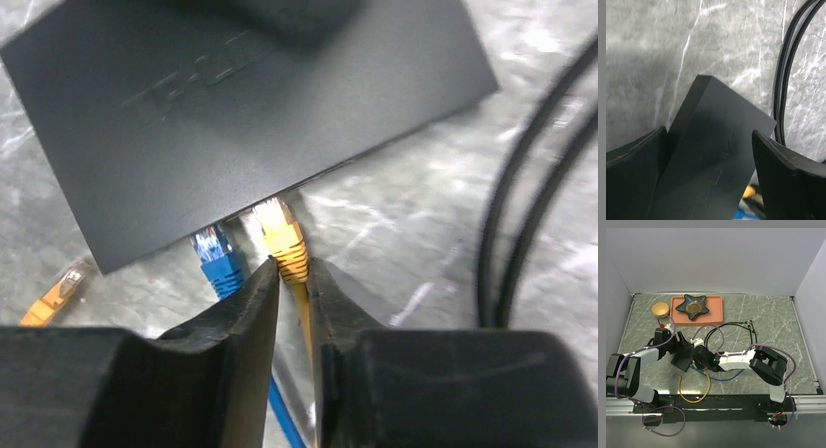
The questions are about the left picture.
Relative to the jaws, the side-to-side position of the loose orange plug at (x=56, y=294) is 11.2 cm to the left.
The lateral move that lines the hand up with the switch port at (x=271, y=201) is 0.8 cm to the left.
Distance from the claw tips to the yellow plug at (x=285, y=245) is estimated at 1.3 cm.
